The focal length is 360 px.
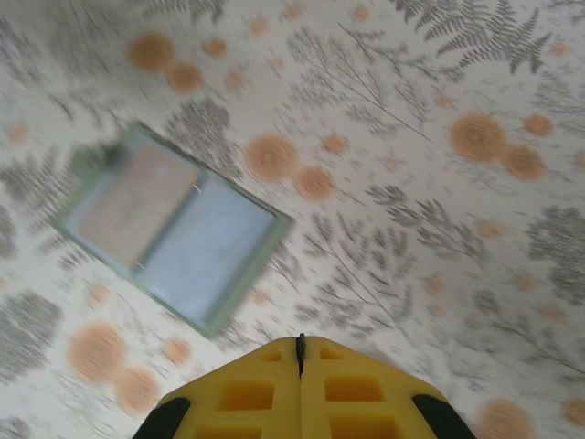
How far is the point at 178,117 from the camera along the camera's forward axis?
29.9 centimetres

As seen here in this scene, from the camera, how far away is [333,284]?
0.268 metres

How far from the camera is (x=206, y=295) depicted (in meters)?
0.258

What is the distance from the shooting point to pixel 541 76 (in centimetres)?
31.1

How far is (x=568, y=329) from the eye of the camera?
26.1 centimetres

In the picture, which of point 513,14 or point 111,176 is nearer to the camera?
point 111,176

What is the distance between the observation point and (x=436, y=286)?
0.268 m

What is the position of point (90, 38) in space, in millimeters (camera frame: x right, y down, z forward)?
(-184, -162, 317)

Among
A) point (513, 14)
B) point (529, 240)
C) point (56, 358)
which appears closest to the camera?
point (56, 358)

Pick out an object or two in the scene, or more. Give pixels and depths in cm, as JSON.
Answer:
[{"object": "blurred card holder", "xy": [174, 233], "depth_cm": 26.8}]

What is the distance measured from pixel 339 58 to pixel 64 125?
0.794ft

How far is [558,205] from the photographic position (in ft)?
0.930

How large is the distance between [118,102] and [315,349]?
299 mm

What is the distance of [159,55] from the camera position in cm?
31.3

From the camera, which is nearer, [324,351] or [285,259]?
[324,351]

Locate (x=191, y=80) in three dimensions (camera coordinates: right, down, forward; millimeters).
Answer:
(-90, -120, 308)

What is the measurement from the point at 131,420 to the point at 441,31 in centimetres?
40.3

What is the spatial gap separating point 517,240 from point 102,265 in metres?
0.321
